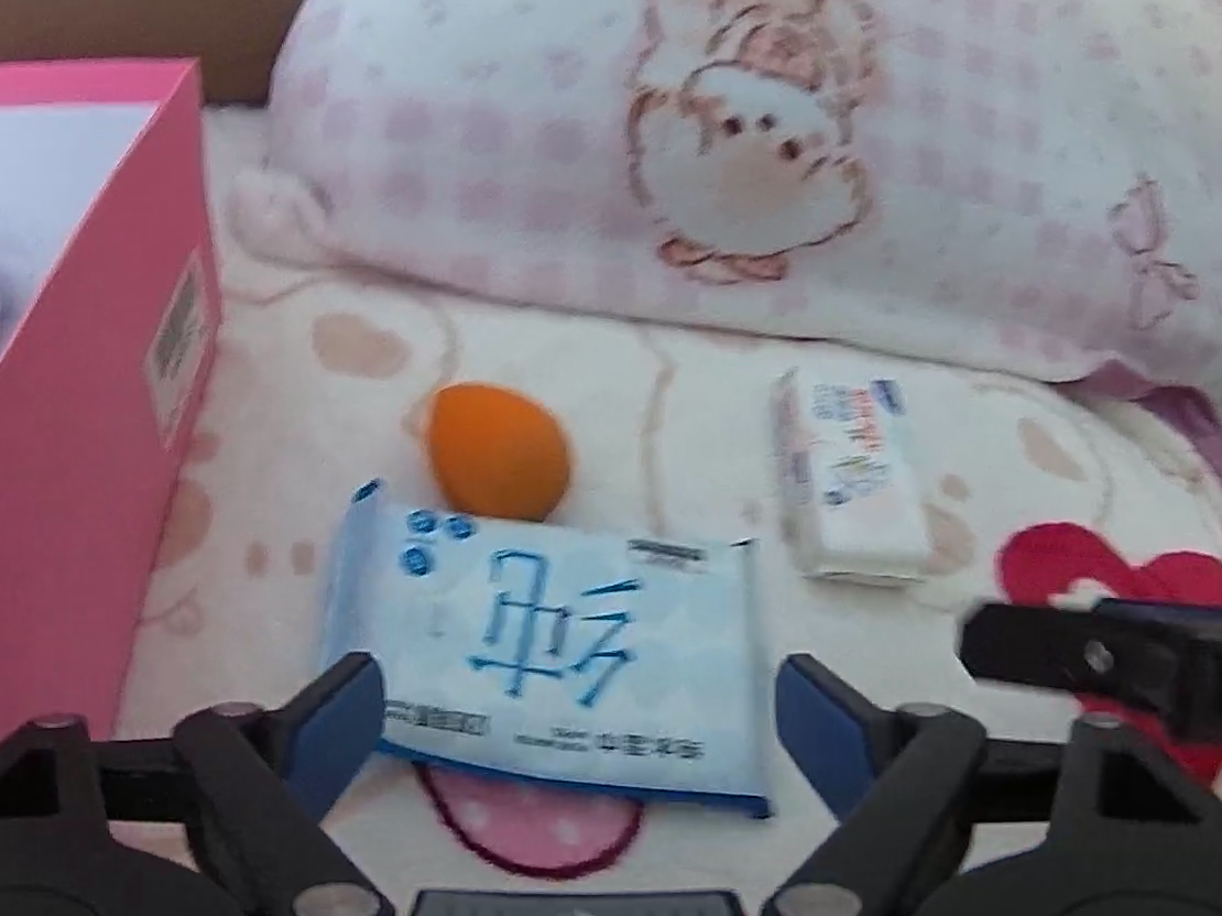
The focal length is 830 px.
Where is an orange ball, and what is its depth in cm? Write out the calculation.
Position in the image: (499, 455)
Opposite edges: (428, 443), (571, 461)
Size in the image = sqrt((571 - 428)^2 + (461 - 443)^2) = 144 px
Physical size ≈ 4.2 cm
Distance from the camera = focal length * physical size / size in the image = 830 * 4.2 / 144 = 24.2 cm
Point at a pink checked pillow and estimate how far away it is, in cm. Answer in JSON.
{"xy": [939, 77], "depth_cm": 29.3}
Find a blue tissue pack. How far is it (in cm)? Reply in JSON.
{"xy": [530, 649], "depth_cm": 20.7}
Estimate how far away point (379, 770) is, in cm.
19.8
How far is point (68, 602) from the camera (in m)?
0.16
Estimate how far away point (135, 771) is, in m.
0.09
